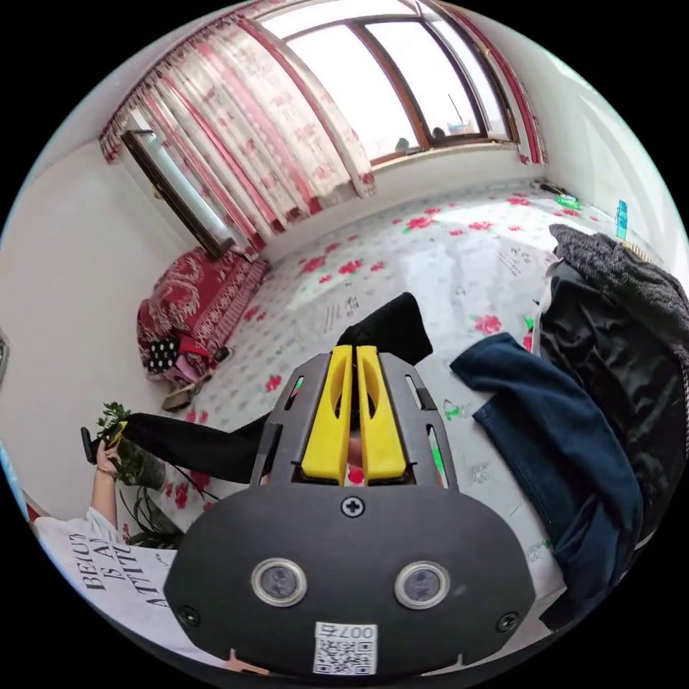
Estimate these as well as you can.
Q1. How far off is the spot at pixel column 269, row 339 from whoever took this picture?
a. 1157 millimetres b. 4438 millimetres c. 2266 millimetres
A1. a.

Q2. Estimate the distance between the camera and the spot at pixel column 219, row 283.
a. 398 millimetres b. 1507 millimetres c. 966 millimetres d. 620 millimetres
A2. b.

Q3. Of the spot at pixel column 270, row 349 and the spot at pixel column 506, row 278, which has the smaller depth?
a. the spot at pixel column 506, row 278 b. the spot at pixel column 270, row 349
A3. a.

Q4. closer to camera: the spot at pixel column 229, row 356 or the spot at pixel column 314, row 528?
a. the spot at pixel column 229, row 356 b. the spot at pixel column 314, row 528
A4. b.

Q5. i need the depth for the spot at pixel column 316, row 282
a. 646 millimetres b. 1334 millimetres c. 2755 millimetres d. 313 millimetres
A5. b.

Q6. Measure the straight-line distance from the spot at pixel column 506, row 278 to the spot at pixel column 314, row 528.
a. 340 millimetres b. 199 millimetres c. 988 millimetres d. 579 millimetres
A6. c.

